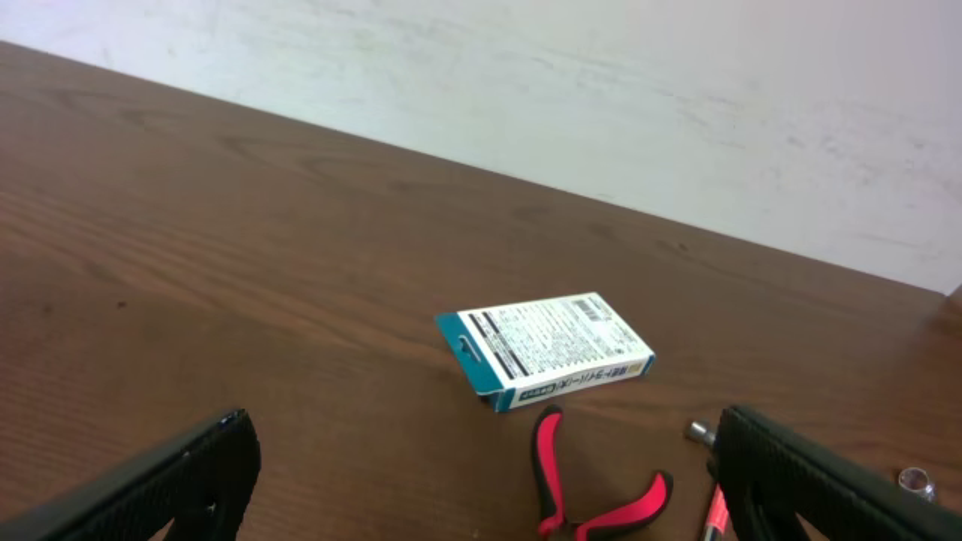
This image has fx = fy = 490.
**Question:** What's nearer the fingertips, the box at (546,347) or the pliers?
A. the pliers
B. the box
**Answer:** A. the pliers

